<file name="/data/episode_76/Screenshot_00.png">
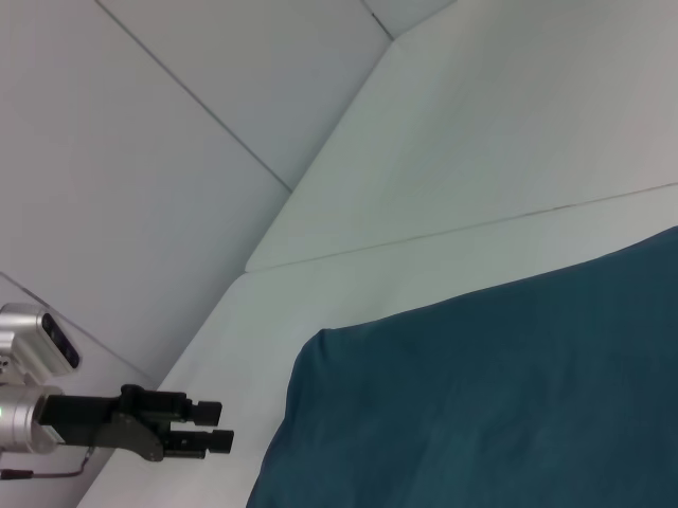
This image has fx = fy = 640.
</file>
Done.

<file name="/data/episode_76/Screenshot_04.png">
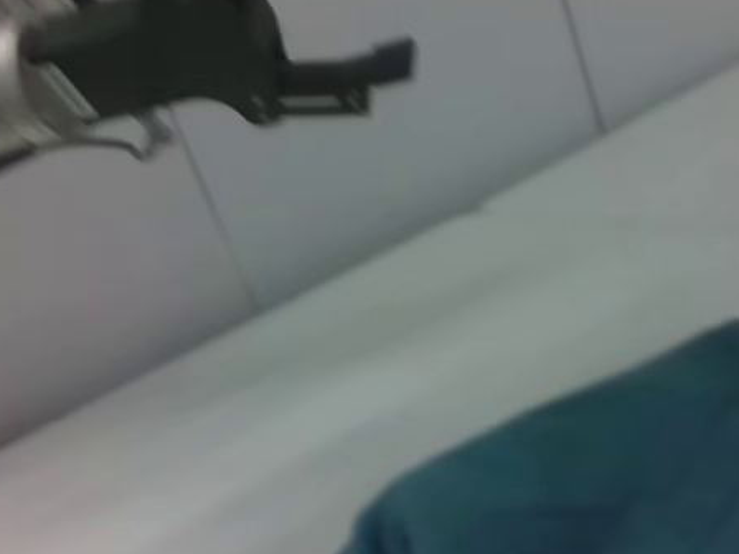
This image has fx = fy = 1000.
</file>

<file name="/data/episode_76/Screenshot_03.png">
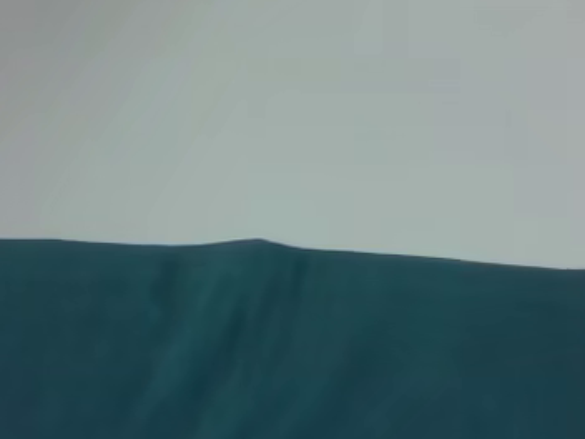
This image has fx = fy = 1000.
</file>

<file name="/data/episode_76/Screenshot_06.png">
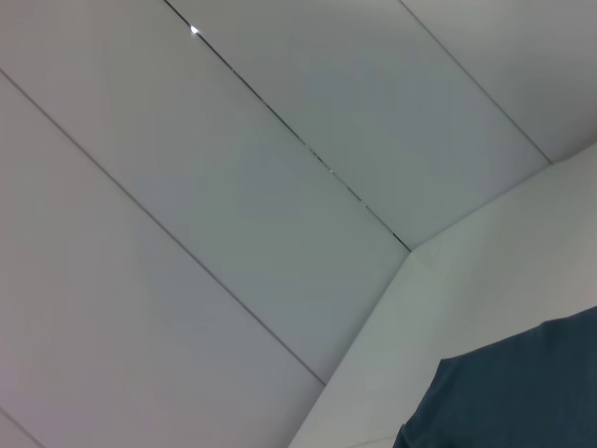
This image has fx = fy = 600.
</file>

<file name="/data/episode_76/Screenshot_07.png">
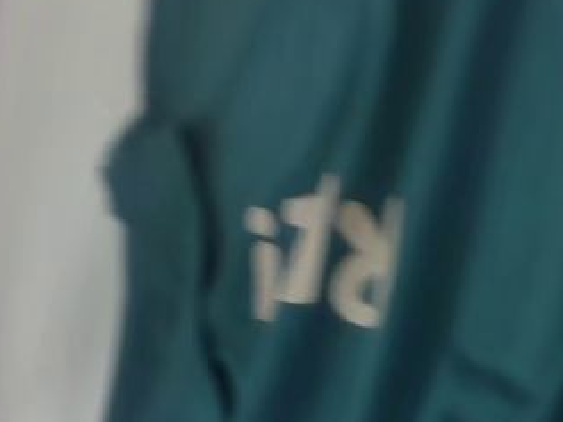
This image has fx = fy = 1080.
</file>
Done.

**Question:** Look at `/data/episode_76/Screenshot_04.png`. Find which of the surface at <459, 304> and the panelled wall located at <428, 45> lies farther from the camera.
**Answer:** The panelled wall located at <428, 45>

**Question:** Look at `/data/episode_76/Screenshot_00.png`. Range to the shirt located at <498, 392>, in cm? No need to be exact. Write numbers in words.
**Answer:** Forty-three centimetres

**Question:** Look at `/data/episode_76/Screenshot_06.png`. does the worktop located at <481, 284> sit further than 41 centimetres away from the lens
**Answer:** Yes

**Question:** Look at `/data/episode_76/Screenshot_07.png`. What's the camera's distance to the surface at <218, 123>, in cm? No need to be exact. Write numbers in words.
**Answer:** Fifty-four centimetres

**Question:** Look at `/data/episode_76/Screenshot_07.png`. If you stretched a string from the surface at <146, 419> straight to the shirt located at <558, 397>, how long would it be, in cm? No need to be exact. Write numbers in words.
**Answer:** Thirty centimetres

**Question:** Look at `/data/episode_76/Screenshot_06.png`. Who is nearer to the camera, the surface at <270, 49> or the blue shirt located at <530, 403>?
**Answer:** The blue shirt located at <530, 403>

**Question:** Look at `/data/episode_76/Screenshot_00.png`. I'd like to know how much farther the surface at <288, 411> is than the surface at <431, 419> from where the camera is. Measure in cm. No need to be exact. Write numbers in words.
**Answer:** Fourteen centimetres

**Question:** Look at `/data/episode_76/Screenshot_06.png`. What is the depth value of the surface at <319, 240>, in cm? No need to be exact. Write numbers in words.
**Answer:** One hundred thirty-three centimetres

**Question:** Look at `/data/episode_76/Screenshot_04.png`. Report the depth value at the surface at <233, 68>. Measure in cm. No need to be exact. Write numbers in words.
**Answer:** Forty-five centimetres

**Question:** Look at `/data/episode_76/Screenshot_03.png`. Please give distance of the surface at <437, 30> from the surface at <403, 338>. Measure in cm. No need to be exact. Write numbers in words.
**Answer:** Twenty-four centimetres

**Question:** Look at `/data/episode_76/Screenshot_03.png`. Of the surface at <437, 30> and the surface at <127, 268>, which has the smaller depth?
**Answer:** The surface at <127, 268>

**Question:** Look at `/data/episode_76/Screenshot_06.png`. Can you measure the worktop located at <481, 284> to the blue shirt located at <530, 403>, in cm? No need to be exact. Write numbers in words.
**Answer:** Thirty-nine centimetres

